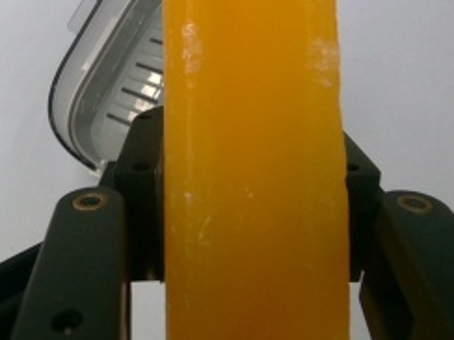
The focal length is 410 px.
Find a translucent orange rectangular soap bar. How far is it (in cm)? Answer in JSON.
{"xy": [255, 196], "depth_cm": 7.4}
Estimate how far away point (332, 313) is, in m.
0.074
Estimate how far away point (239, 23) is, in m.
0.077
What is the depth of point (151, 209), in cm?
8.4
